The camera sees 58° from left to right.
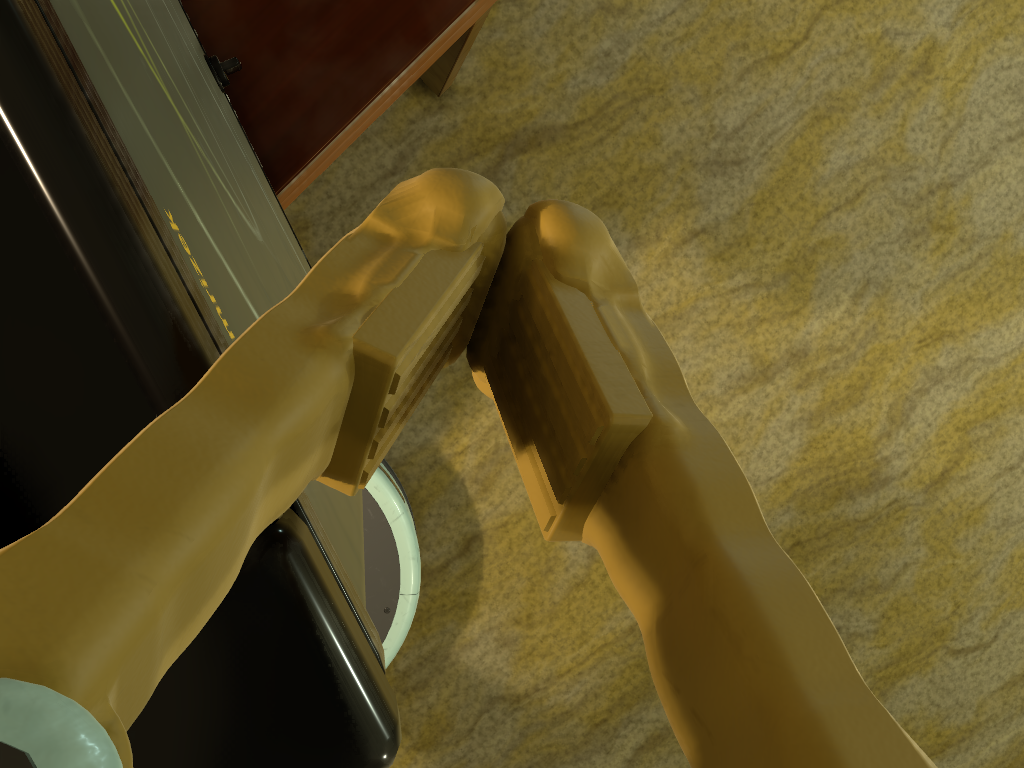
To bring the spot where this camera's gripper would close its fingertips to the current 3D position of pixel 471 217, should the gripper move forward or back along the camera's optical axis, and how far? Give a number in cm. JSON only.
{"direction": "back", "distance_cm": 1.9}

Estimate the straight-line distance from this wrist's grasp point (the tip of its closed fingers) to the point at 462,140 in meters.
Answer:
1.268

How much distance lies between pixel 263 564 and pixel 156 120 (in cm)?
12.3

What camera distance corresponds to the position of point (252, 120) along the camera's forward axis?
589mm

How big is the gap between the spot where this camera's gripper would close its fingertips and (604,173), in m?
1.304

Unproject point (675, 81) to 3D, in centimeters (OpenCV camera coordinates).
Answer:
(24.7, -45.7, 139.6)

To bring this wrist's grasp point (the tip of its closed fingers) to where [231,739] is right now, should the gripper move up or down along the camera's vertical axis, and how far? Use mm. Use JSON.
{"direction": "down", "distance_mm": 65}

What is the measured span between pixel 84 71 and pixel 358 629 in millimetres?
92

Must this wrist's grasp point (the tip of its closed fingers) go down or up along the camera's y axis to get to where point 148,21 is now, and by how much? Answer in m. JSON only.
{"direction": "up", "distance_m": 0.100}

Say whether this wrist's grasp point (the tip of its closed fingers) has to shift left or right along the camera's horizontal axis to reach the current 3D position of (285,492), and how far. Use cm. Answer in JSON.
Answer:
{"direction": "left", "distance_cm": 2.0}

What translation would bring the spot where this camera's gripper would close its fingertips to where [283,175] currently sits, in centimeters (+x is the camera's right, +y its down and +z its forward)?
(-14.4, -11.8, 46.2)

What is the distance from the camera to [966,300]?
1.521 meters

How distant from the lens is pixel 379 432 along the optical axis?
0.338 feet

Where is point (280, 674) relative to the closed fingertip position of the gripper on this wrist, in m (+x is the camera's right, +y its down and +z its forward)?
(-0.028, 0.056, -0.009)

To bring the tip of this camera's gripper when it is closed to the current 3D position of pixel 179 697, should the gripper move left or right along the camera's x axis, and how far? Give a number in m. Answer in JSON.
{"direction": "left", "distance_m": 0.041}

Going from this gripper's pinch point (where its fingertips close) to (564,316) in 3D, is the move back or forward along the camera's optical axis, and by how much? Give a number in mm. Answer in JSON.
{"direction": "back", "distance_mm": 23}

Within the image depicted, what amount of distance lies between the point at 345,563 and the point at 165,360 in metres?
0.062

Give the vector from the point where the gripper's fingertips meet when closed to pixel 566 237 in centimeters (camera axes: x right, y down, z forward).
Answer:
(1.1, -0.2, -1.7)

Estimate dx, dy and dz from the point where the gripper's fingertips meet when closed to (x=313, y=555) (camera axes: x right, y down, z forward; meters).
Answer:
(-0.025, 0.041, -0.003)

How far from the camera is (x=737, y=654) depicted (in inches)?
3.35
